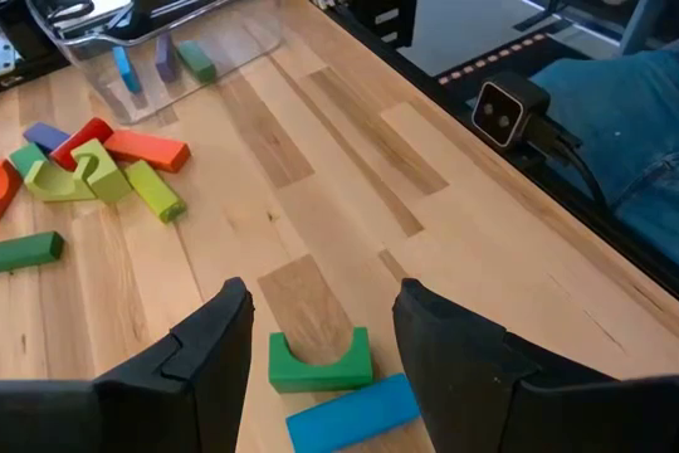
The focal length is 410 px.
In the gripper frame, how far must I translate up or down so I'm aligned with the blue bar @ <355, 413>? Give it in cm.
12.2 centimetres down
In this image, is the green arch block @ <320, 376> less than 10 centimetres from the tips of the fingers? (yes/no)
No
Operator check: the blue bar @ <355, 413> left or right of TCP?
Right
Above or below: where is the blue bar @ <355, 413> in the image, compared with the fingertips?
Below
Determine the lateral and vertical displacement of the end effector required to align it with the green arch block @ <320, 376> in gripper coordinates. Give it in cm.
1.0 centimetres right / 10.3 centimetres down
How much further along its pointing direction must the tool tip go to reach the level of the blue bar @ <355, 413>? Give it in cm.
8.6 centimetres
